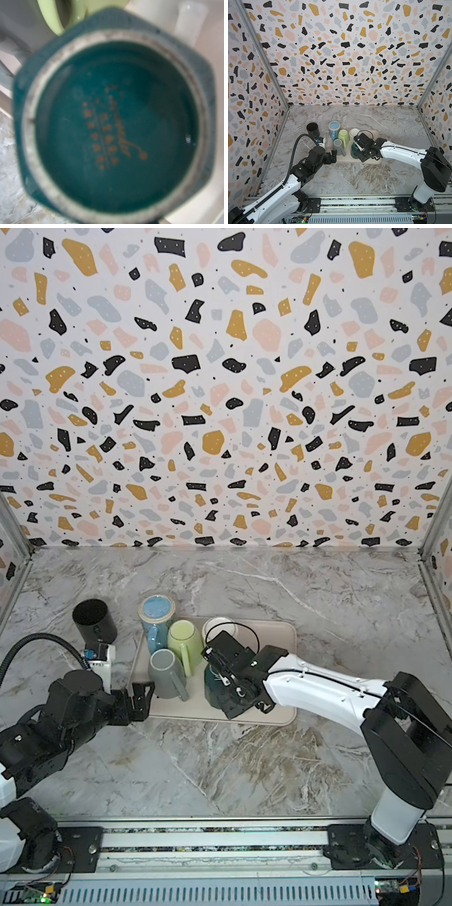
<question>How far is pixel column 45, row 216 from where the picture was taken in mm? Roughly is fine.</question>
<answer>Roughly 162 mm from the viewpoint.</answer>
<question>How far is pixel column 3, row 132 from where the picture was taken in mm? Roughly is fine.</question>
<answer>Roughly 156 mm from the viewpoint.</answer>
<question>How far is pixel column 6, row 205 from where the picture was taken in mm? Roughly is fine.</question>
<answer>Roughly 164 mm from the viewpoint.</answer>
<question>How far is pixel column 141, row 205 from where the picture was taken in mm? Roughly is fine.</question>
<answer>Roughly 38 mm from the viewpoint.</answer>
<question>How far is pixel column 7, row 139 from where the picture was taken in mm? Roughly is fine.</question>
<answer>Roughly 156 mm from the viewpoint.</answer>
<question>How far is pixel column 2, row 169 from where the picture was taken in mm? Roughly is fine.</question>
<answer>Roughly 160 mm from the viewpoint.</answer>
